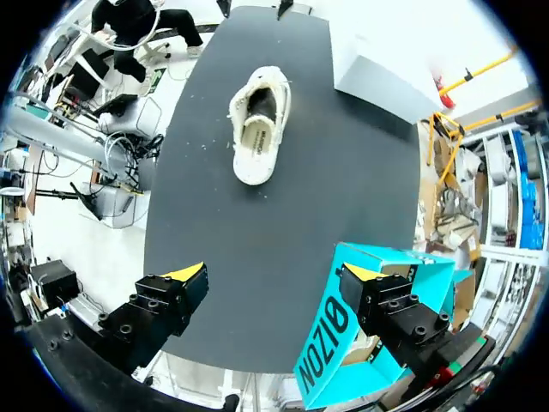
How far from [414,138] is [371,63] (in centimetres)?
29.8

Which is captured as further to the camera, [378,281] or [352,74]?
[352,74]

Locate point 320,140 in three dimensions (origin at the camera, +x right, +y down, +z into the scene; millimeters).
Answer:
(98, -139, 371)

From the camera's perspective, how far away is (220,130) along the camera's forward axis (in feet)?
1.14

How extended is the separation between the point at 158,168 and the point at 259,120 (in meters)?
0.24

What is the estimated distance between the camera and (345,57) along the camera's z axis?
30.6 centimetres

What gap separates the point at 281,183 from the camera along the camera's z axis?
1.178ft

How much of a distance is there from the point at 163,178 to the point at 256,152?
208mm

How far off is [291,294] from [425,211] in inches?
62.42

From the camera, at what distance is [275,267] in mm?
354

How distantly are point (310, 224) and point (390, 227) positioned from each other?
0.725ft

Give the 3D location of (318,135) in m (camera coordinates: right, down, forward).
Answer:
(0.094, -0.151, 0.371)

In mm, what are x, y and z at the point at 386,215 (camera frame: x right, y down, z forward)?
(274, 29, 388)

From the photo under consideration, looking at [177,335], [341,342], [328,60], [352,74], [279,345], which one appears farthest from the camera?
[328,60]

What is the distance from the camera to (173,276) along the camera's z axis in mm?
84

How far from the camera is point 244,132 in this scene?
0.989 ft

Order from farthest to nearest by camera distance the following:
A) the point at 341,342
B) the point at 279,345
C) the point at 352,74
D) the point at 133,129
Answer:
the point at 133,129, the point at 279,345, the point at 352,74, the point at 341,342

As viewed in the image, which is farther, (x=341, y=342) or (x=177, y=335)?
(x=341, y=342)

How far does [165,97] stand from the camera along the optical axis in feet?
3.36

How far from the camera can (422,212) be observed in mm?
1211

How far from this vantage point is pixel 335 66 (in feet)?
1.20

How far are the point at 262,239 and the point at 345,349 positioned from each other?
0.27 meters

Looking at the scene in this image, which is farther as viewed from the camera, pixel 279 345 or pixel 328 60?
pixel 328 60
